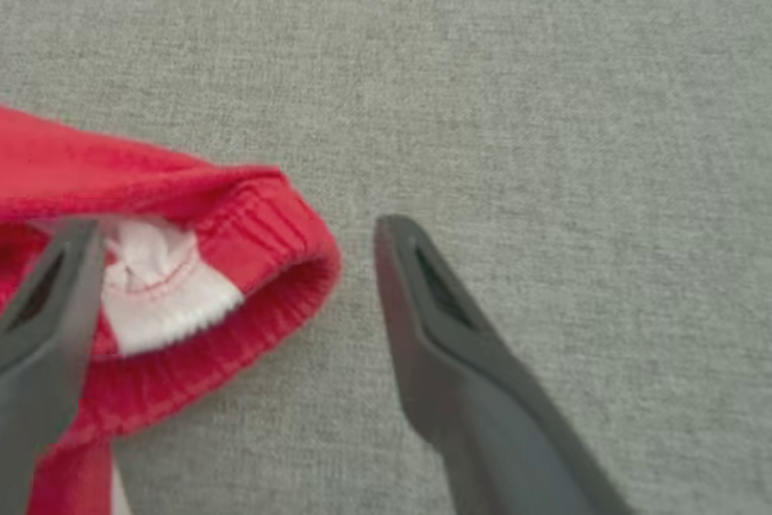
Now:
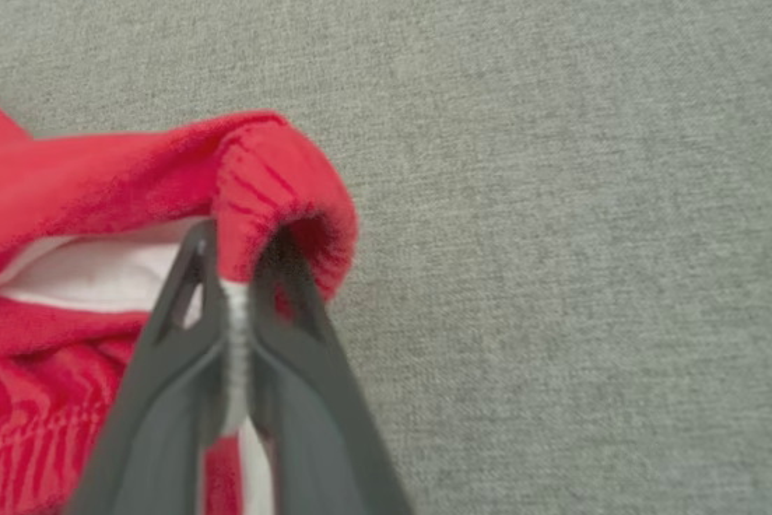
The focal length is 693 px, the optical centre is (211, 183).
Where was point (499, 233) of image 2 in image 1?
hidden
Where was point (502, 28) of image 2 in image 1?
[486, 78]
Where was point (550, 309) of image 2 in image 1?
hidden
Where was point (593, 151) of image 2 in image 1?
[560, 241]
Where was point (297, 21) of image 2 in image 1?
[263, 12]
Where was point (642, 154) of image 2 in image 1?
[611, 257]
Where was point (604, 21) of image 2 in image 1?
[594, 98]
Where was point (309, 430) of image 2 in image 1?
on the gripper
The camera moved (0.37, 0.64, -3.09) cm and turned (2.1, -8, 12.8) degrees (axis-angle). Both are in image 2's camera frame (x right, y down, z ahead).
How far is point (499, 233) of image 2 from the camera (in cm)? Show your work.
Same point in image 1: hidden, so can't triangulate
Depth by eye ≈ 16.3 cm
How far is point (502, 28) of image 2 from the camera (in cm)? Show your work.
Same point in image 1: (486, 78)
Lens distortion: small
Without the rotation = (486, 78) rotated by (-2.1, 8, -12.8) degrees = (572, 25)
Parallax in x = 572 - 502 = 70 px
Pixels from centre = 572 - 211 = 361 px
Depth = (focal length × move right - pixels from centre × move ahead) / parallax = (693 × 0.37 - 361 × (-3.09)) / 70 = (256.41 - (-1115.49)) / 70 = 1371.9 / 70 = 19.6 cm
